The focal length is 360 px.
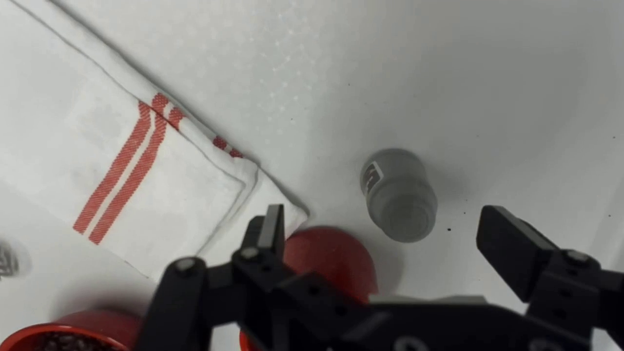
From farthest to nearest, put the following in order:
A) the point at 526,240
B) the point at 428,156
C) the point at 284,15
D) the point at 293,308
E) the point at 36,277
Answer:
1. the point at 36,277
2. the point at 428,156
3. the point at 284,15
4. the point at 526,240
5. the point at 293,308

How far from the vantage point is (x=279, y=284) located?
95 millimetres

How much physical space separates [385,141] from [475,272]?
5.02 inches

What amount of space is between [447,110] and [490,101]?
0.027 meters

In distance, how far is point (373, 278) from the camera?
0.251 meters

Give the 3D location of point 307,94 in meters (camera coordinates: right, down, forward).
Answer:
(-0.003, -0.055, 0.243)

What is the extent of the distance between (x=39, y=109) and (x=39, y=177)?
5.3 centimetres

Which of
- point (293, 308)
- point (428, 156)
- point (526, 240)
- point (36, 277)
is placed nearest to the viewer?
point (293, 308)

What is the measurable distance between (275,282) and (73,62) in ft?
0.781

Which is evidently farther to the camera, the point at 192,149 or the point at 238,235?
the point at 238,235

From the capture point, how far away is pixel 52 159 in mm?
271

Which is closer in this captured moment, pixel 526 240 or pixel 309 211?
pixel 526 240

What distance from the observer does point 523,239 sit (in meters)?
0.127

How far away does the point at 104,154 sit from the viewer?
0.870 ft

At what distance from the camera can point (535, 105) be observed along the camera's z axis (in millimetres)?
231

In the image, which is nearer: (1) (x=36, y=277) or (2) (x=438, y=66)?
(2) (x=438, y=66)

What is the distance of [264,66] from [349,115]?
0.066 m

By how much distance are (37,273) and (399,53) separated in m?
0.358

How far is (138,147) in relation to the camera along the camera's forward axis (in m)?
0.259

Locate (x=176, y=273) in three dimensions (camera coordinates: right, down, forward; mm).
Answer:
(-39, 29, 105)

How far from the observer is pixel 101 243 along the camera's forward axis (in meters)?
0.291

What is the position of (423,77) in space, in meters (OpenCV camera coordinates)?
(0.073, -0.063, 0.232)

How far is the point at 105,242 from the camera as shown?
0.952ft
